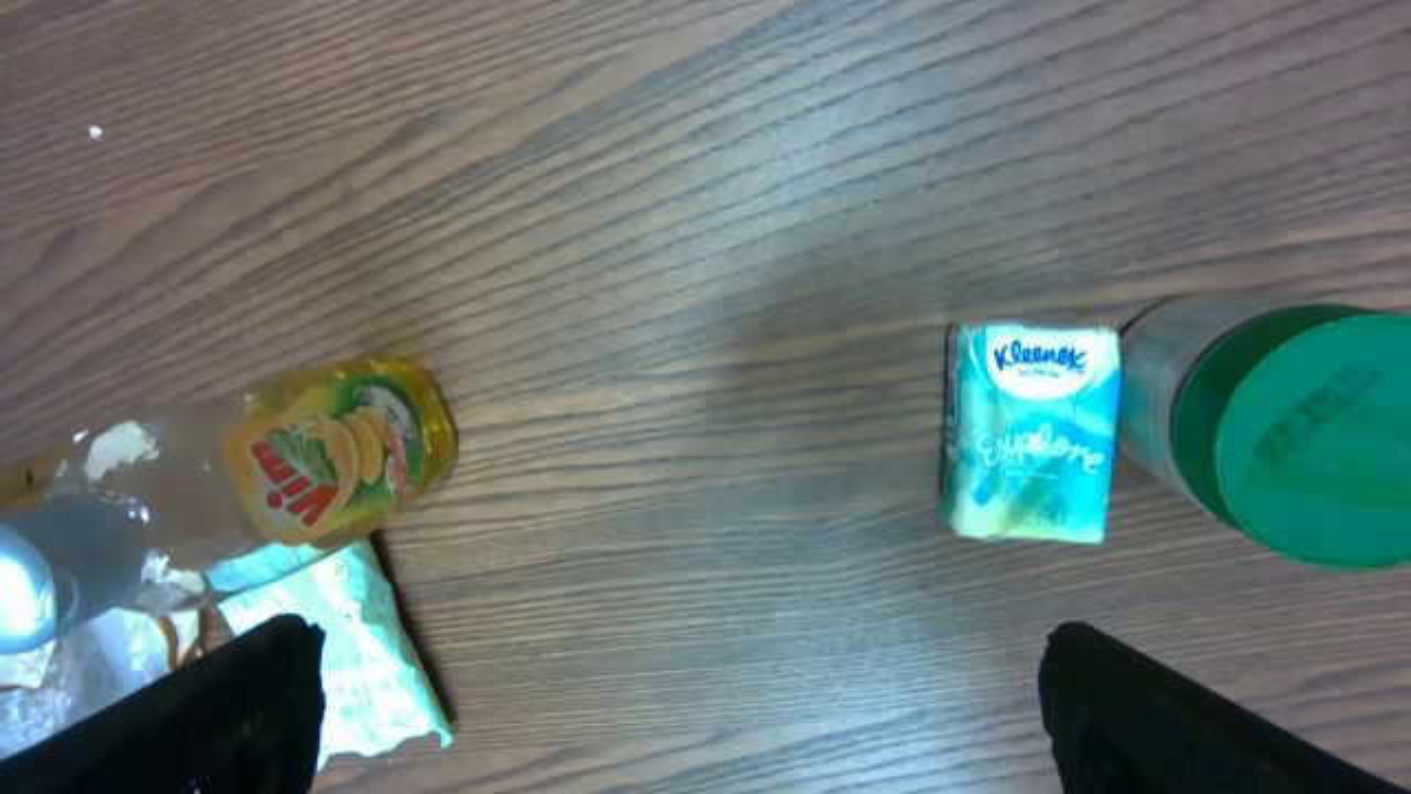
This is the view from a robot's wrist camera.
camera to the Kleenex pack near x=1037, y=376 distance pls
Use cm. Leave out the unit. 23.8
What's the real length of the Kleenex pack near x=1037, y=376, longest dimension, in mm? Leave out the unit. 74
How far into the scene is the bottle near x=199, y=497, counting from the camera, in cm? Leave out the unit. 18.8
